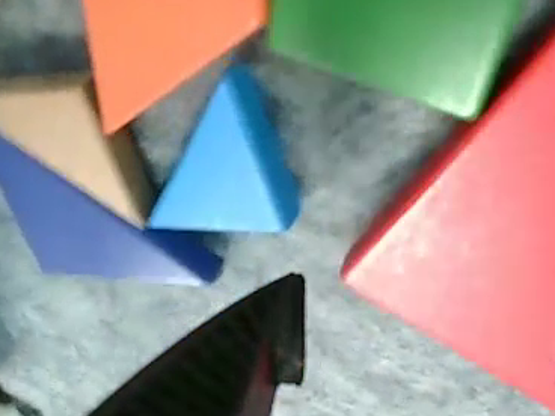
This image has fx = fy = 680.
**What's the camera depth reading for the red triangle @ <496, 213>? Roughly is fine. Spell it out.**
Eleven centimetres

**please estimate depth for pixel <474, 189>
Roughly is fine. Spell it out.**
Eleven centimetres

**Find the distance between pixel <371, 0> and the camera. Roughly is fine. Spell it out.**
Ten centimetres

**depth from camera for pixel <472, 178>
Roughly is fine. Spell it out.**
Eleven centimetres

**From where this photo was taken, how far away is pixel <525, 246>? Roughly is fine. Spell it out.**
Eleven centimetres

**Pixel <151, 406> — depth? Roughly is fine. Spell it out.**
Nine centimetres

